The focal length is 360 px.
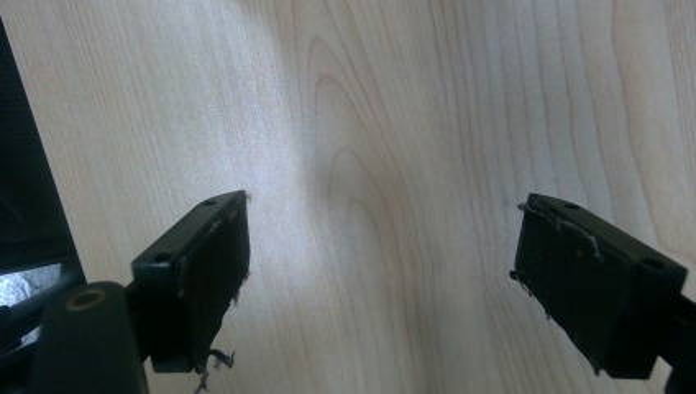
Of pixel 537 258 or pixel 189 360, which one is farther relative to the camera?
pixel 537 258

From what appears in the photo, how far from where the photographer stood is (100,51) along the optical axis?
145mm

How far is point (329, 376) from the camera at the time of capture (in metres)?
0.16

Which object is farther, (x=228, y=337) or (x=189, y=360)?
(x=228, y=337)

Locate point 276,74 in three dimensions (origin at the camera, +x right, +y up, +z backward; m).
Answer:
(-0.028, 0.049, -0.143)

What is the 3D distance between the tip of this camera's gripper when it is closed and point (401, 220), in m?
0.04

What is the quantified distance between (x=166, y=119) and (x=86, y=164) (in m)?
0.04

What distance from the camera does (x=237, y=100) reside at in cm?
14.5

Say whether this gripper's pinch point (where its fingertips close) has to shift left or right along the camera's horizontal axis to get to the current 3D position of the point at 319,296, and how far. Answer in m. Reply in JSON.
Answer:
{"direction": "left", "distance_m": 0.021}

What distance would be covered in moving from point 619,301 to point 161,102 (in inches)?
6.40

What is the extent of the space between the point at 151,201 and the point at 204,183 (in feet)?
0.08

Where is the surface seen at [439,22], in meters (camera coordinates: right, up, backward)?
(0.035, 0.067, -0.137)

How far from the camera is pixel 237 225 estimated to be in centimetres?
9.2

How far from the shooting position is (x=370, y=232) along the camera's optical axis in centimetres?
14.9

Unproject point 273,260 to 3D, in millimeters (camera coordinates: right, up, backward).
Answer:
(-32, -27, -153)

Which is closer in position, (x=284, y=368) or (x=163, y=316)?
(x=163, y=316)

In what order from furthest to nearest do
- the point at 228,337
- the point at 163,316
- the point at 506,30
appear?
the point at 228,337 → the point at 506,30 → the point at 163,316

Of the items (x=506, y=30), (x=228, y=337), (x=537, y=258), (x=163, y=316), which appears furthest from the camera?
(x=228, y=337)

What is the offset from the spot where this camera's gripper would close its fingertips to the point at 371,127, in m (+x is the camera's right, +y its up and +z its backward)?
(0.001, 0.034, -0.031)

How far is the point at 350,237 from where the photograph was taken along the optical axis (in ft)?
0.49

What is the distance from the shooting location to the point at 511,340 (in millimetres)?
153

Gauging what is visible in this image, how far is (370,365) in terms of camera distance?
0.516 feet

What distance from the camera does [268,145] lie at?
0.15m

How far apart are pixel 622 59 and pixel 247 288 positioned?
0.18 m

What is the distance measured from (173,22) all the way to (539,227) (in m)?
0.15

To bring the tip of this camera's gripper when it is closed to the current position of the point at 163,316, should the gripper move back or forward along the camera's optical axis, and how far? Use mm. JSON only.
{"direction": "back", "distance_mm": 47}

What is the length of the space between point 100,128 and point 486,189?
0.16 m
